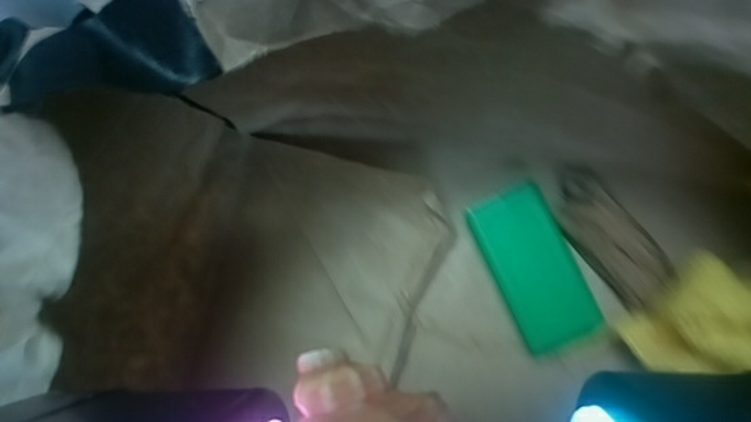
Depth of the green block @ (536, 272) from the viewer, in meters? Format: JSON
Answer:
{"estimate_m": 0.169}
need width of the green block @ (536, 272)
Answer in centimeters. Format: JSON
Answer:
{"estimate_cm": 3.0}
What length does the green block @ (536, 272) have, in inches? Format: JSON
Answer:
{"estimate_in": 2.4}
